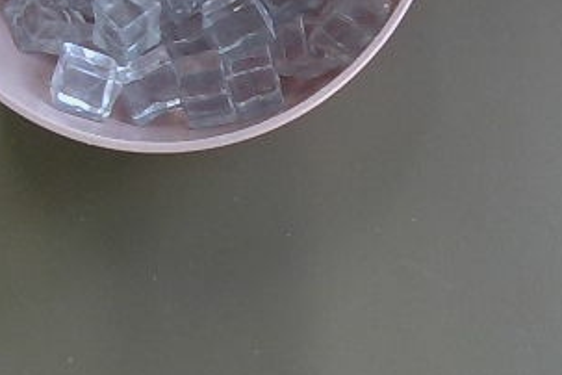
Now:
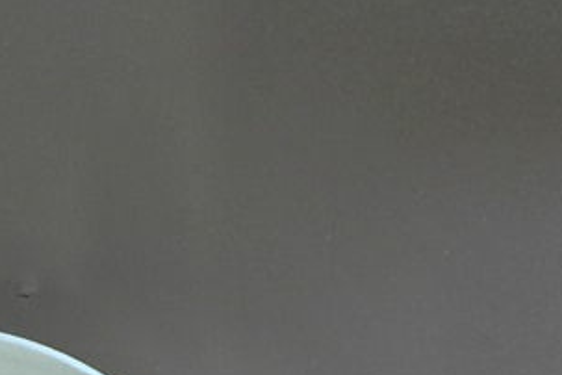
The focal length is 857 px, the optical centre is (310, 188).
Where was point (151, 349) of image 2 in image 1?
out of view
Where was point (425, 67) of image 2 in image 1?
out of view
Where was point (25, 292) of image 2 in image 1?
out of view
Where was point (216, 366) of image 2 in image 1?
out of view
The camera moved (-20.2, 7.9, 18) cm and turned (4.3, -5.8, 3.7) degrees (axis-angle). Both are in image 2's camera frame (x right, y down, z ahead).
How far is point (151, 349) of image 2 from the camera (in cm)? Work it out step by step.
Same point in image 1: out of view, so can't triangulate
Estimated depth ≈ 24.9 cm
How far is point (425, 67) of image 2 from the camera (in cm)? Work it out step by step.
Same point in image 1: out of view, so can't triangulate
Estimated depth ≈ 24.2 cm
